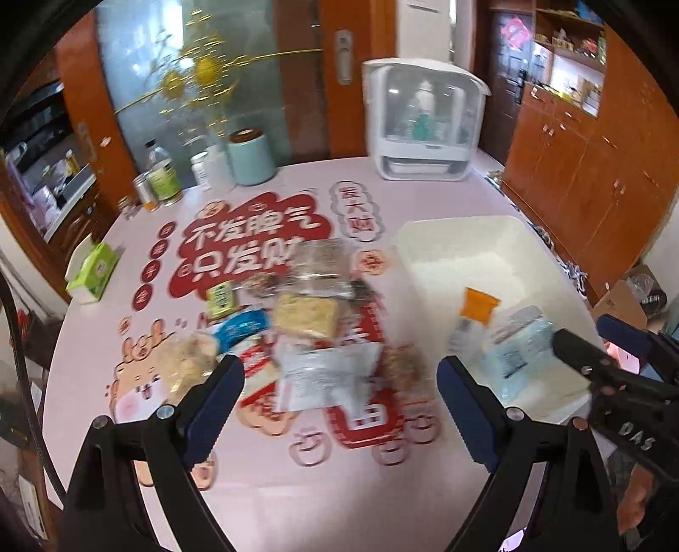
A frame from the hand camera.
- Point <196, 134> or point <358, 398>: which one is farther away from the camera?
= point <196, 134>
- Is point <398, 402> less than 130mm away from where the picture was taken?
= no
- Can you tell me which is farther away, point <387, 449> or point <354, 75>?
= point <354, 75>
